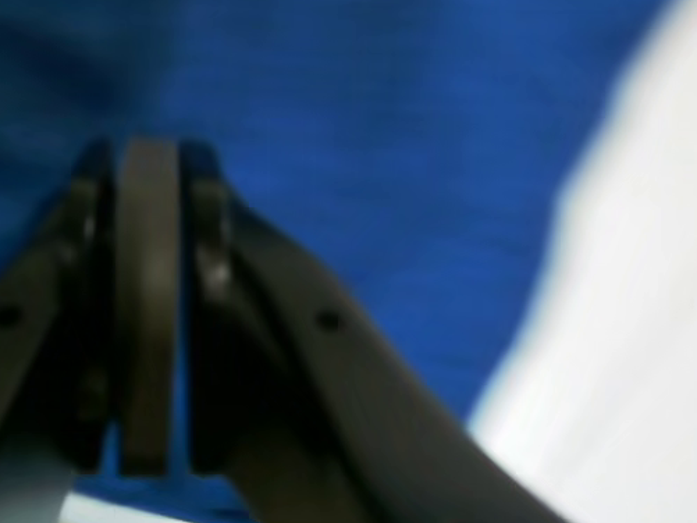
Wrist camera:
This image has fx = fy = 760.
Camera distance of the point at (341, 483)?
About 6.7 centimetres from the camera.

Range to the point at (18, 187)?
The depth is 16.6 centimetres.

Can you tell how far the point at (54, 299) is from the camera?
About 8.0 centimetres.

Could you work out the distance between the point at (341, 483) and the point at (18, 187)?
Estimated: 13.0 centimetres.

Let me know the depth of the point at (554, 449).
24.2 centimetres or so.

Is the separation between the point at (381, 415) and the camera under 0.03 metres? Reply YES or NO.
NO

